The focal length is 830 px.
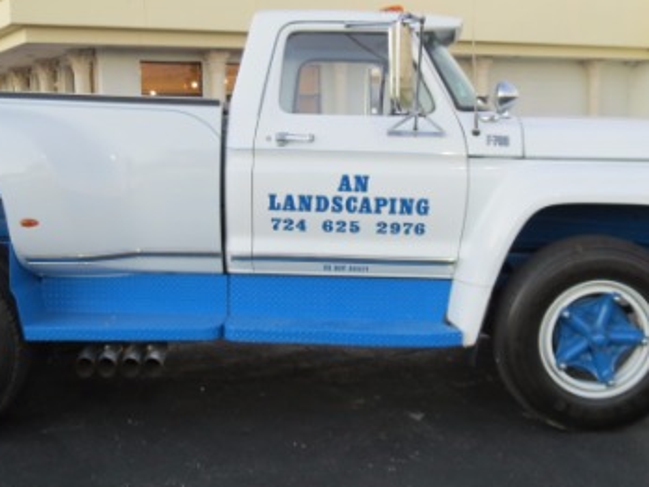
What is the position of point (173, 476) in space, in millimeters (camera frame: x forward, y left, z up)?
(3842, 694, -1076)

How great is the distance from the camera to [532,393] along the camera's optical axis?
4204 millimetres

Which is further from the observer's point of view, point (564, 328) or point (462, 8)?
point (462, 8)

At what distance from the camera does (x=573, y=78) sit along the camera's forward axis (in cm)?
2375

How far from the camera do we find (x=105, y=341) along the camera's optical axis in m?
4.23

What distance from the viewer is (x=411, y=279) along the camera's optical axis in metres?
4.34

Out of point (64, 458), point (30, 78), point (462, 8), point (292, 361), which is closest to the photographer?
point (64, 458)

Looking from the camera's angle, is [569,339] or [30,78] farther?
[30,78]

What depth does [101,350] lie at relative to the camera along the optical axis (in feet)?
14.5

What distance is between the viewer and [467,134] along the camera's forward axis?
425 cm

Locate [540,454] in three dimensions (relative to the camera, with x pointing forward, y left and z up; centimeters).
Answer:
(408, -106, -104)

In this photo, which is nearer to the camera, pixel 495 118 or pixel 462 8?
pixel 495 118

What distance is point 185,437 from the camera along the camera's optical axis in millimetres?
4294

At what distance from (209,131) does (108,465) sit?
1.69m

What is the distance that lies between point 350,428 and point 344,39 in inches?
81.9

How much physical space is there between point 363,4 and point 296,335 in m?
16.2

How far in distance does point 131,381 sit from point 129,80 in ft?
45.7

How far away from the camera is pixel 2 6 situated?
16450mm

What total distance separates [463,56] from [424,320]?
1628 cm

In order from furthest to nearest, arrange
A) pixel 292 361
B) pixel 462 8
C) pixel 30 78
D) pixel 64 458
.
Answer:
pixel 30 78 → pixel 462 8 → pixel 292 361 → pixel 64 458

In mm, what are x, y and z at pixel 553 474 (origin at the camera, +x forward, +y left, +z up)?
(3849, -1060, -1072)

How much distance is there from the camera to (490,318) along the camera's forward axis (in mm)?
4556

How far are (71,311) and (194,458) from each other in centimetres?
103
